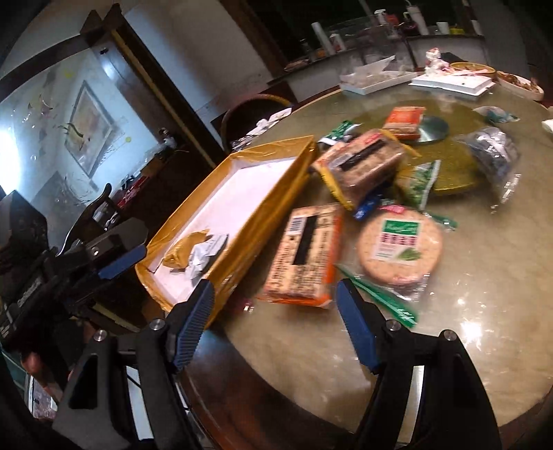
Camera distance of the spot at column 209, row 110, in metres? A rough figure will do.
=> It's about 1.65 m away.
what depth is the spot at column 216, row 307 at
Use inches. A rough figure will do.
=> About 8 in from the camera.
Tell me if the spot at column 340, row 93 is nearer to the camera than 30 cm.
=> no
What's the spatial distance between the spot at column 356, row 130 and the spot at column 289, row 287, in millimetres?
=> ~261 mm
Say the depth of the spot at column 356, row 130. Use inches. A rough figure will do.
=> Around 11 in.
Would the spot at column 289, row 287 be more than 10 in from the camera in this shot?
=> no
